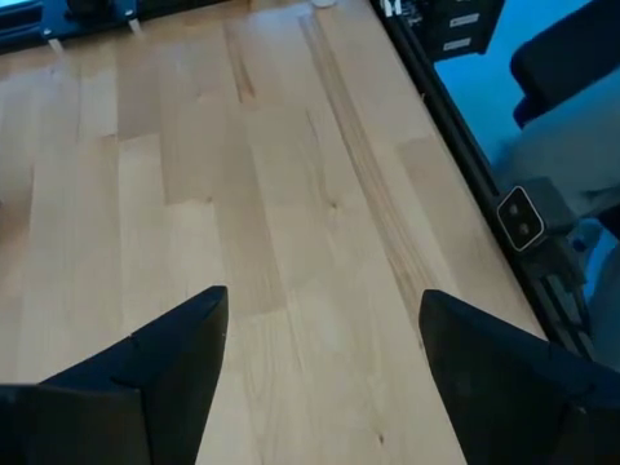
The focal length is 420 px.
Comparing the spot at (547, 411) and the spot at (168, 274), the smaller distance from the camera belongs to the spot at (547, 411).
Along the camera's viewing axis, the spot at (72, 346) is 0.344 m out.
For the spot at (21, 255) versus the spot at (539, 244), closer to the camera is the spot at (539, 244).
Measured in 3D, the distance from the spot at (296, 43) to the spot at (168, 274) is 0.322 m.
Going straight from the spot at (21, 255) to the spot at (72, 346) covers 0.119 m.
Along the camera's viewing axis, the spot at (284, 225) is 0.389 m out.
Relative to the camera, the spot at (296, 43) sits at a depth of 0.510 m.
